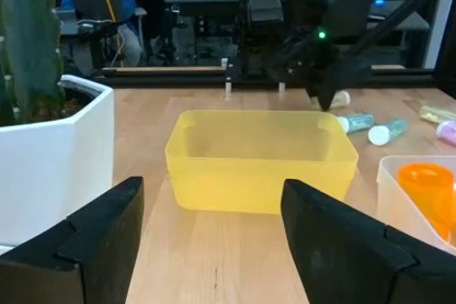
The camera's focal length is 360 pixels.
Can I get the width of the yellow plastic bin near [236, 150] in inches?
Best guess: 7.0 in.
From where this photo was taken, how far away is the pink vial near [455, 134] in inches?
The camera is 18.4 in from the pink vial near [455, 134].
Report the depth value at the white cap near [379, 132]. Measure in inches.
About 18.9 in from the camera.
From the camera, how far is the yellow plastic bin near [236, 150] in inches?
18.6 in from the camera.
